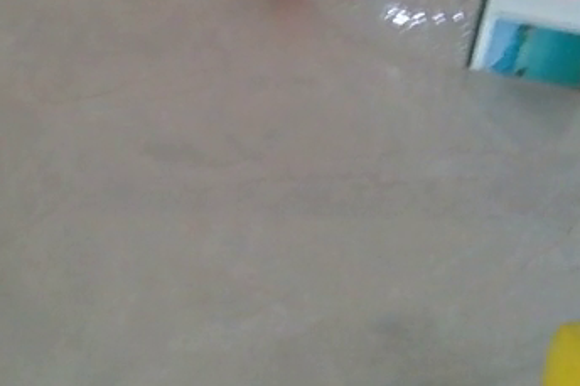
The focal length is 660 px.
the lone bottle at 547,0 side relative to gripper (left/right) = right
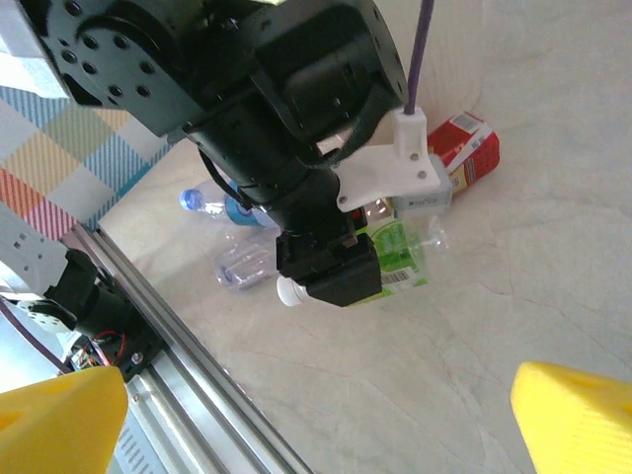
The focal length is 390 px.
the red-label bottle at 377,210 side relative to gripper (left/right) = right
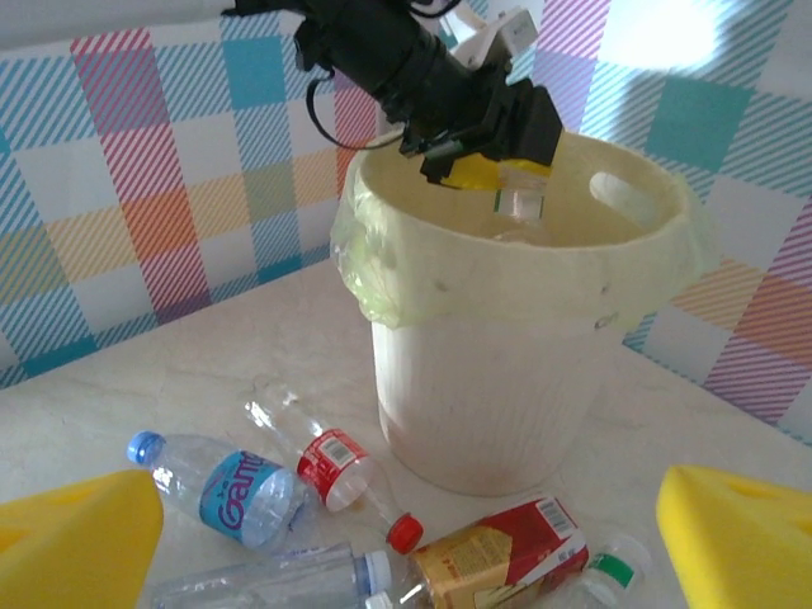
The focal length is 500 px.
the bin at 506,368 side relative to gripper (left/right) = right
